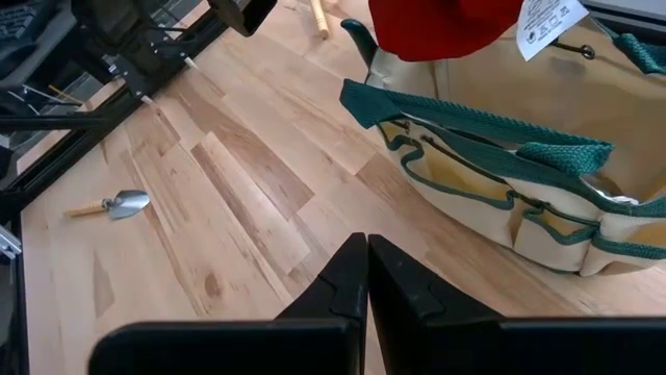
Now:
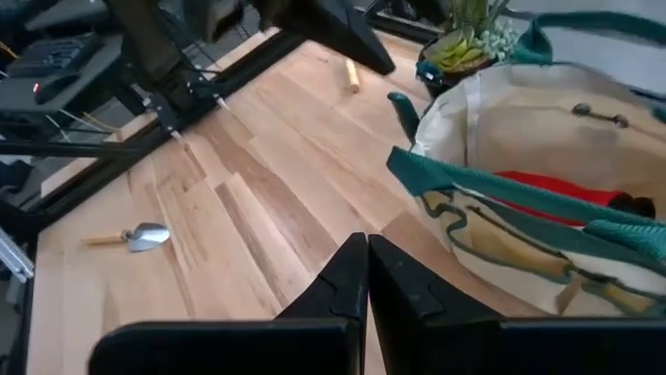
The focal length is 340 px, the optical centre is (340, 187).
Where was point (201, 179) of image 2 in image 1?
[176, 142]
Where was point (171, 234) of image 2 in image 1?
[151, 199]
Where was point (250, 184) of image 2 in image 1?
[224, 142]
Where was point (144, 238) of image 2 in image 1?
[125, 205]
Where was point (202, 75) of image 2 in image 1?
[166, 34]
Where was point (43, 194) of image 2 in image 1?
[19, 171]
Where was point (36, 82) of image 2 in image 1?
out of view
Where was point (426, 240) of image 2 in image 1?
[397, 180]
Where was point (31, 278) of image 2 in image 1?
[20, 254]
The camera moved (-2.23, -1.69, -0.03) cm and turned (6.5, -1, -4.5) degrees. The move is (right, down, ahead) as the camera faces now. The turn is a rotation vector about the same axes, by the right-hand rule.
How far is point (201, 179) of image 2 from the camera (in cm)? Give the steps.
Match in image 1: (176, 142)
Lens distortion: small
Without the rotation = (176, 142) rotated by (-6.5, 1, 4.5) degrees = (187, 169)
Shift in x = 187 - 201 = -14 px
Pixels from centre = 187 - 340 = -153 px
Depth = (focal length * move right - pixels from centre * move ahead) / shift = (340 * (-2.23) - (-153) * (-0.03)) / (-14) = (-758.2 - 4.59) / (-14) = -762.79 / (-14) = 54.5 cm
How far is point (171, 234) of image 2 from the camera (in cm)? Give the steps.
Match in image 1: (151, 199)
Lens distortion: small
Without the rotation = (151, 199) rotated by (-6.5, 1, 4.5) degrees = (155, 223)
Shift in x = 155 - 171 = -16 px
Pixels from centre = 155 - 340 = -185 px
Depth = (focal length * move right - pixels from centre * move ahead) / shift = (340 * (-2.23) - (-185) * (-0.03)) / (-16) = (-758.2 - 5.55) / (-16) = -763.75 / (-16) = 47.7 cm
